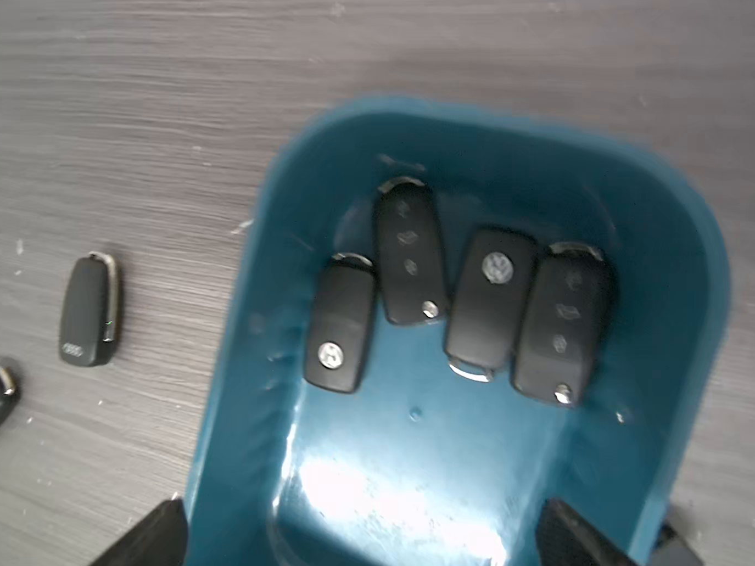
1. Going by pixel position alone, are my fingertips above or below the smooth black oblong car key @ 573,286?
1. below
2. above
1.
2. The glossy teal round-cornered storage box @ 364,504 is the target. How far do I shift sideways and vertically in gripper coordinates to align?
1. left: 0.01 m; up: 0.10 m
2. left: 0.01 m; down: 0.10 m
2.
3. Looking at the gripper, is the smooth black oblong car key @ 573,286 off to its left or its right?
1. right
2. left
1.
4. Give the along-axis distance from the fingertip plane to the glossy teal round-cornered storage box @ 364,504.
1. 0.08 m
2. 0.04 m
1.
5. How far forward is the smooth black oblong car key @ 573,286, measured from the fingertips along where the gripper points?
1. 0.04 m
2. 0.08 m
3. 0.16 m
2.
